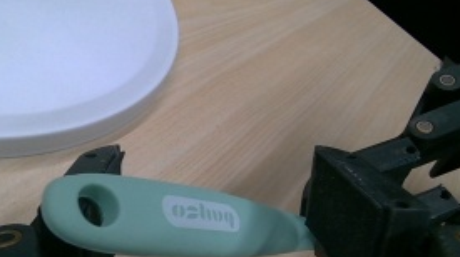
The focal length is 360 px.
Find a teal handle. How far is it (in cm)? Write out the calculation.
Position in the image: (158, 219)
Opposite edges: (173, 256), (182, 186)
Size in the image = sqrt((182 - 173)^2 + (256 - 186)^2) = 71 px
Physical size: about 1.5 cm
Depth = focal length * physical size / size in the image = 360 * 1.5 / 71 = 7.6 cm
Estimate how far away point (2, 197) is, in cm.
13.3
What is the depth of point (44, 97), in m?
0.152
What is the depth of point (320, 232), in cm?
9.9
